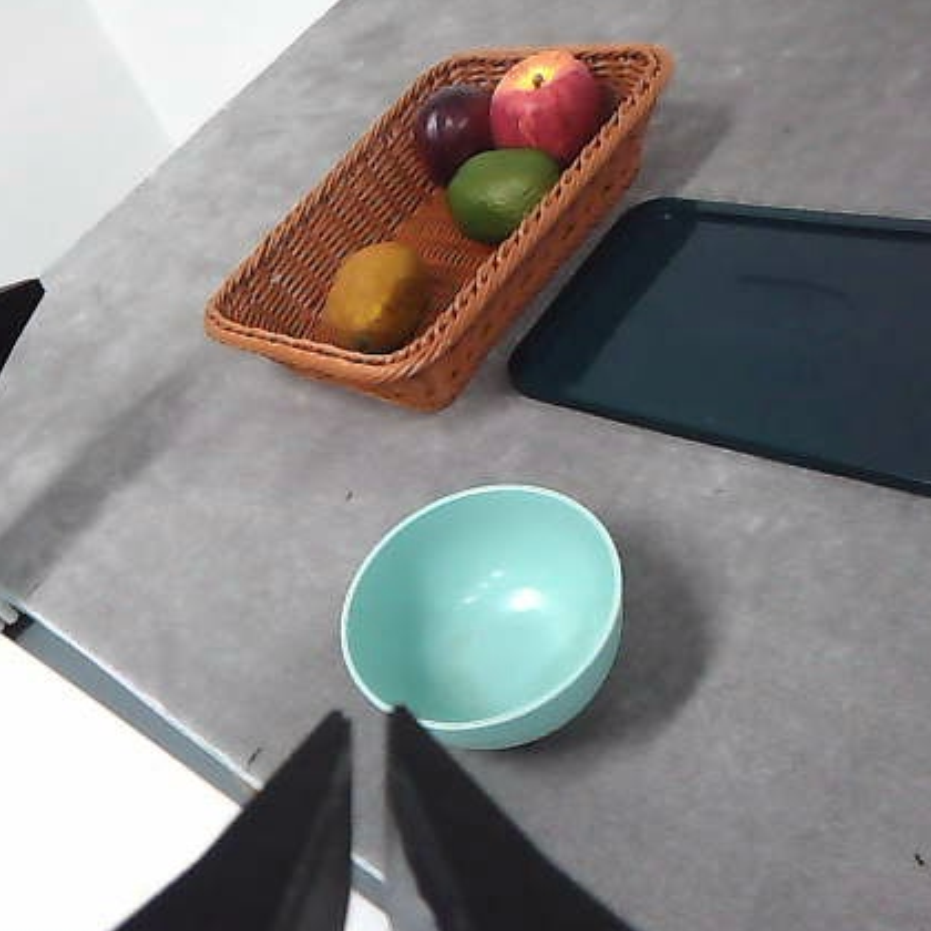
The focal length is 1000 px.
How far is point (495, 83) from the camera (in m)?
0.69
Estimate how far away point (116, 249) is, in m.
0.88
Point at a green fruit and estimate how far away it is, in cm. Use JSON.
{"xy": [495, 185], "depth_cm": 59.5}
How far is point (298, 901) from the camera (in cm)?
8.1
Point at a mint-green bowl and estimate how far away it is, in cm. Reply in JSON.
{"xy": [482, 615], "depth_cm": 46.7}
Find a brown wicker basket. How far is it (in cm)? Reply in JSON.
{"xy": [377, 196], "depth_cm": 68.9}
